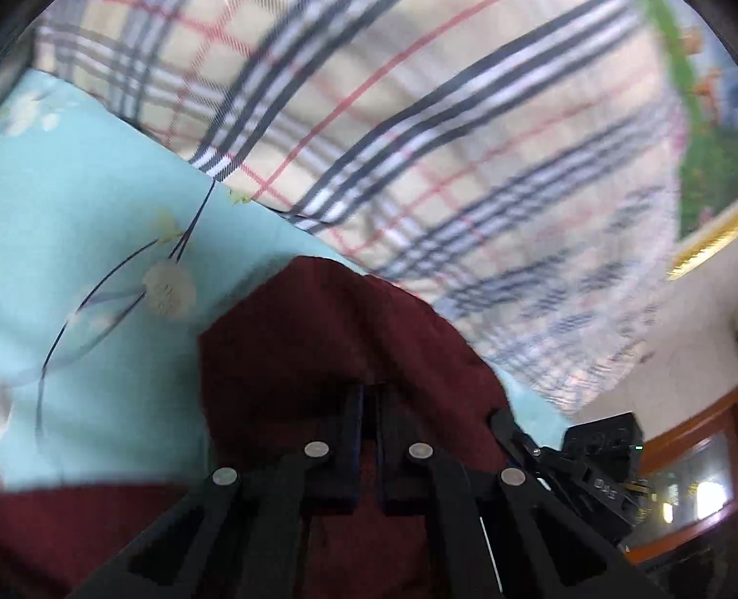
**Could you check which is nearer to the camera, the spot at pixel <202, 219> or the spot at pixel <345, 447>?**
spot at pixel <345, 447>

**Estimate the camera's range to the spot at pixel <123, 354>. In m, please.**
0.103

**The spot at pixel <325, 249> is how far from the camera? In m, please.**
0.188

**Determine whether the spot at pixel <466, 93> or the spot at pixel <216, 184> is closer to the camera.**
spot at pixel <466, 93>

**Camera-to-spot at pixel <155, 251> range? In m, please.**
0.121

